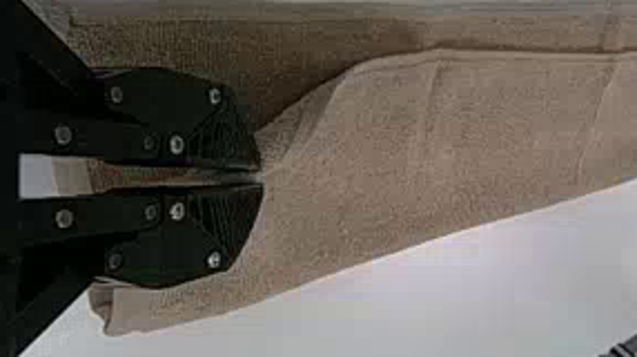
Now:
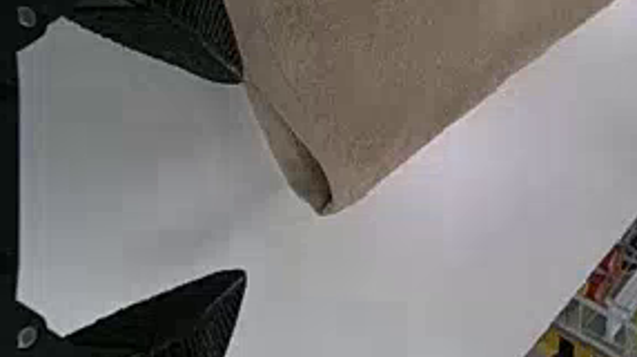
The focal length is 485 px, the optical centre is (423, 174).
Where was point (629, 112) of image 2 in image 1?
[575, 278]
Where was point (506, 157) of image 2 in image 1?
[408, 288]
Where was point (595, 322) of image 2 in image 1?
out of view
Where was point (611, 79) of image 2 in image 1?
[563, 240]
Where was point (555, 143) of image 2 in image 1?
[476, 289]
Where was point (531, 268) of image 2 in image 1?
out of view
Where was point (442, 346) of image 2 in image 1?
out of view
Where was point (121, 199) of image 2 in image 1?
out of view
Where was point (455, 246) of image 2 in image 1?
out of view
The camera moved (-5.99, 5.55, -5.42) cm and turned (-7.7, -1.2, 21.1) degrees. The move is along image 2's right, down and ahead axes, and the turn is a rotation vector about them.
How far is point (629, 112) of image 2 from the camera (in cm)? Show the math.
In image 1: (575, 278)
Lens distortion: small
With the camera's turn undone = (575, 278) rotated by (7.7, 1.2, -21.1) degrees = (600, 151)
Disparity in y = 151 - 112 = 39 px
Pixels from centre = 151 - 174 = -23 px
Depth = (focal length * move down - pixels from centre * move ahead) / disparity = (485 * 5.55 - (-23) * (-5.42)) / 39 = (2691.75 - 124.66) / 39 = 2567.09 / 39 = 65.8 cm
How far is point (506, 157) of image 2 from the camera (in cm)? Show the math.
In image 1: (408, 288)
Lens distortion: small
With the camera's turn undone = (408, 288) rotated by (7.7, 1.2, -21.1) degrees = (448, 218)
Disparity in y = 218 - 157 = 61 px
Pixels from centre = 218 - 174 = 44 px
Depth = (focal length * move down - pixels from centre * move ahead) / disparity = (485 * 5.55 - 44 * (-5.42)) / 61 = (2691.75 - (-238.48)) / 61 = 2930.23 / 61 = 48.0 cm
